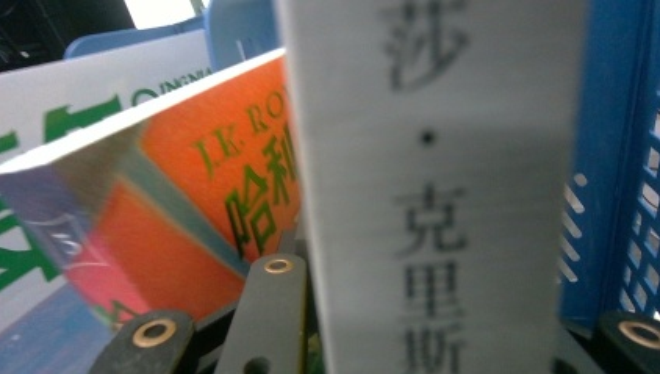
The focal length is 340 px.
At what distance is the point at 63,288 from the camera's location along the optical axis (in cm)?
12.7

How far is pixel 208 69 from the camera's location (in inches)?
7.55

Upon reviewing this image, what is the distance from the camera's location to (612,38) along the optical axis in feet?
0.531

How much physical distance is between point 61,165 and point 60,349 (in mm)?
112

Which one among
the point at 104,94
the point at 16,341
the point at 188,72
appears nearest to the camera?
the point at 16,341

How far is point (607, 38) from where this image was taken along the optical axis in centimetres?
16.2

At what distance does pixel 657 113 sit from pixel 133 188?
0.213m

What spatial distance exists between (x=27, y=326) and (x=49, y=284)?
0.047 feet

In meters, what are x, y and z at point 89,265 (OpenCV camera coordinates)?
(-0.044, 0.014, 0.061)

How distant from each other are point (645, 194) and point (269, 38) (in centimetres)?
19.8

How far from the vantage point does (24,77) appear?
12.3 cm

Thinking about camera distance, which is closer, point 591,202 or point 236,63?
point 236,63

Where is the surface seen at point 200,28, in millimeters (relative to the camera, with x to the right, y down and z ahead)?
(-80, -98, 210)

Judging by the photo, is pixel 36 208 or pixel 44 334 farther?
pixel 44 334

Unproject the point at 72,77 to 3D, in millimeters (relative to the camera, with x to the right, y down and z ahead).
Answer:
(-103, -44, 136)

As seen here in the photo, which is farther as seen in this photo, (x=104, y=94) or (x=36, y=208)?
(x=104, y=94)

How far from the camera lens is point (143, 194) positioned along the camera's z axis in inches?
2.61

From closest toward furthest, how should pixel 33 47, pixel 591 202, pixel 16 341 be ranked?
pixel 16 341 → pixel 591 202 → pixel 33 47

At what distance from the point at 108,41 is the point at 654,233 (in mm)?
285

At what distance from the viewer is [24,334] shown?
0.378 ft

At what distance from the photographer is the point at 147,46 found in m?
0.164

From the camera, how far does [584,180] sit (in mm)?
197

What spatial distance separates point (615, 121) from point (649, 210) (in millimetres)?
48
